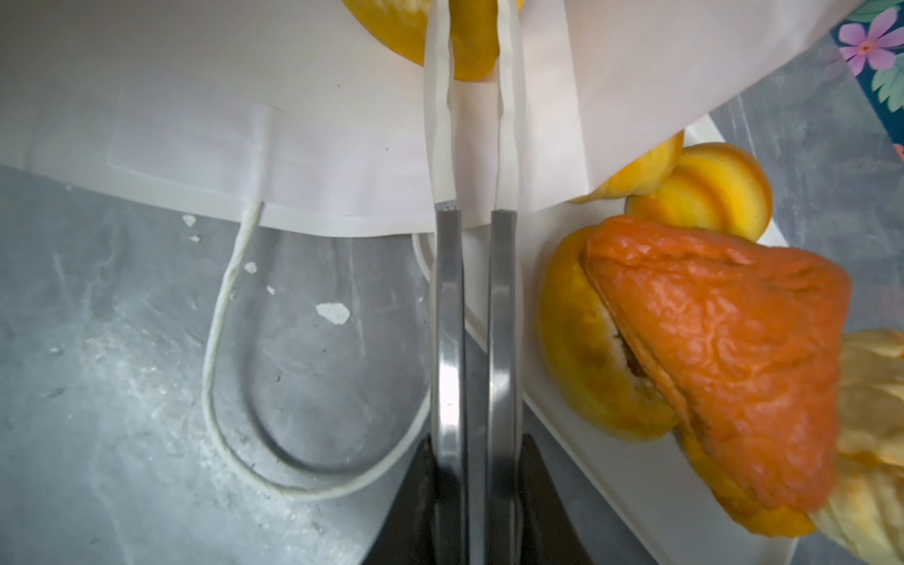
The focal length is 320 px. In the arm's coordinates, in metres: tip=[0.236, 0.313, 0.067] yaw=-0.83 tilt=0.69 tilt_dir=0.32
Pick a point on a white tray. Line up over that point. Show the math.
White tray: at (645, 477)
Spot straight below the gripper: (469, 454)
Error right in the picture ~ 0.124 m
Error up in the picture ~ -0.045 m
Picture right, in the arm's axes = (cos(yaw), sin(yaw)) = (cos(-0.83), sin(-0.83)) = (0.675, -0.738)
Picture up, in the arm's axes = (-sin(yaw), cos(yaw)) = (0.738, 0.675)
Move = error right * picture right + error up * picture up = 0.124 * (0.675, -0.738) + (-0.045) * (0.738, 0.675) = (0.050, -0.122) m
Goal = tip + move = (0.236, 0.313) + (0.050, -0.122) = (0.286, 0.191) m
Distance to move = sqrt(0.050**2 + (-0.122)**2) = 0.132 m
Lined up already (within 0.02 m)? 0.132 >= 0.02, so no
